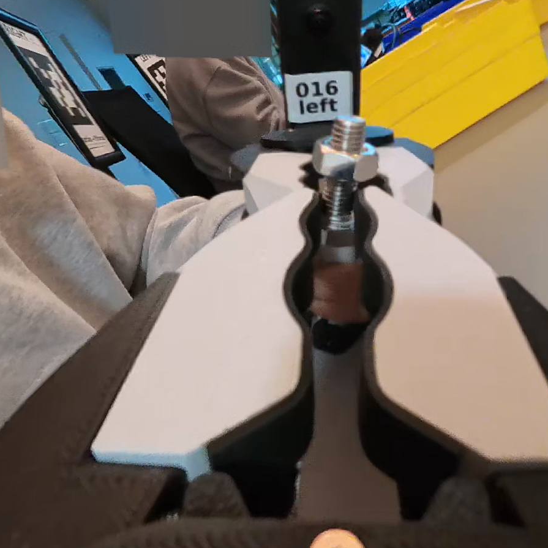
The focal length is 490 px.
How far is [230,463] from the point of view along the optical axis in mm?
71

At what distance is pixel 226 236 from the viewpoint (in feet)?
0.357

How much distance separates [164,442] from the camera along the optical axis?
71 mm

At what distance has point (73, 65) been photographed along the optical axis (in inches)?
187.31

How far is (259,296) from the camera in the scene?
0.304 ft

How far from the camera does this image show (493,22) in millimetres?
469

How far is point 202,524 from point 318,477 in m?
0.193

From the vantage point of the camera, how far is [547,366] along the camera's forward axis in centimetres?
7.5

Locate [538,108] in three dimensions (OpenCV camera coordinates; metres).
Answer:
(0.270, -0.169, 0.452)

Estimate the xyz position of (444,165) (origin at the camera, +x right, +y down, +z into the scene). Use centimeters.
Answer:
(17.8, -11.4, 47.5)

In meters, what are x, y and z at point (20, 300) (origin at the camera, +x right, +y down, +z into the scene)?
(-0.143, 0.012, 0.315)

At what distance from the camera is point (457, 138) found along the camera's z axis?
52.3 centimetres

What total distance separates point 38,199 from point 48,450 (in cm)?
34.7

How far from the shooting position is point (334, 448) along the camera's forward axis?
0.246 meters
